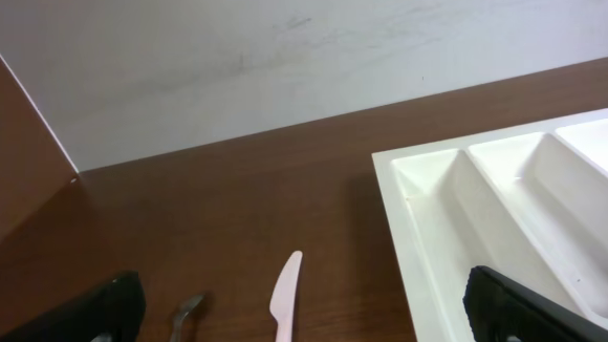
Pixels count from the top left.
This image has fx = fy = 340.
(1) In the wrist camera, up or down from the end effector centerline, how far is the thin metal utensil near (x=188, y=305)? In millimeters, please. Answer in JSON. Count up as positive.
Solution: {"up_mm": -178}
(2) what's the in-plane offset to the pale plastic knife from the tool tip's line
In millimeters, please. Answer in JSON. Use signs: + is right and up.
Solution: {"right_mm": -22, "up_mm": -164}
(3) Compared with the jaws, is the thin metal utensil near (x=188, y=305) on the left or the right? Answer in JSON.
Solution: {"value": "left"}
